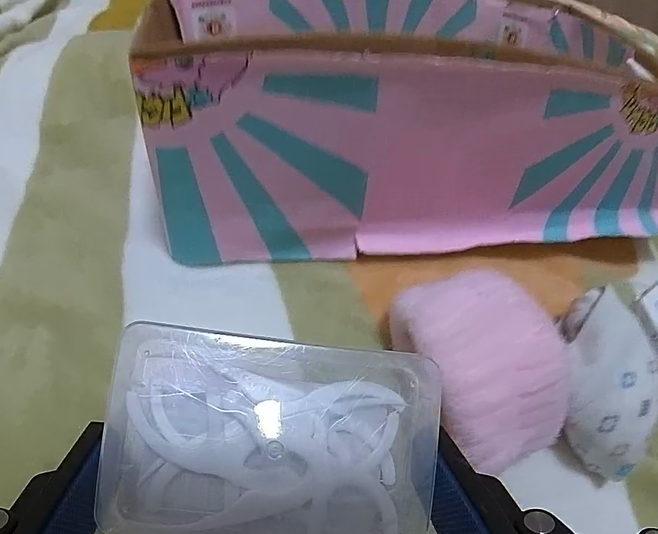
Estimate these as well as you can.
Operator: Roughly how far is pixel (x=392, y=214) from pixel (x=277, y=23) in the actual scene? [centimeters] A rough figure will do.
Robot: approx 18 centimeters
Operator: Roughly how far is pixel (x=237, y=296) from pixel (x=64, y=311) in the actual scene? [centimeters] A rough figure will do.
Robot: approx 8 centimeters
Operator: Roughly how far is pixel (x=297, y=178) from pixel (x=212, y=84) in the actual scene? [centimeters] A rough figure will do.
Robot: approx 5 centimeters
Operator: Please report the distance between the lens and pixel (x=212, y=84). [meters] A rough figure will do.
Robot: It's 0.15 meters away.
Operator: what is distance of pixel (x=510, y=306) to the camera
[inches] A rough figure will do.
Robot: Estimated at 6 inches.
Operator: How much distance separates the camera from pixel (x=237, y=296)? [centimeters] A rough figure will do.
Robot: 20 centimeters or so.
